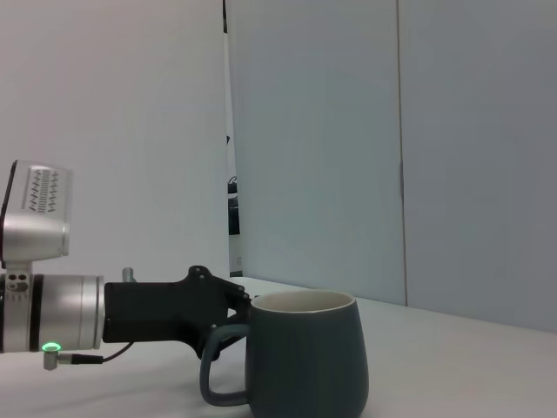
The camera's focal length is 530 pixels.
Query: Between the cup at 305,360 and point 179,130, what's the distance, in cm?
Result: About 65.1 cm.
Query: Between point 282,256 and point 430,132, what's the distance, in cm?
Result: About 36.5 cm.
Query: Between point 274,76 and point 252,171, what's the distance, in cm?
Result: About 17.8 cm.
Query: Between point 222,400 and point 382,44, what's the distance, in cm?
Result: About 52.9 cm.
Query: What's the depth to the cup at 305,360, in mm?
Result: Roughly 361 mm from the viewpoint.
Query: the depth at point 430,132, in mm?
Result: It's roughly 679 mm from the lens.
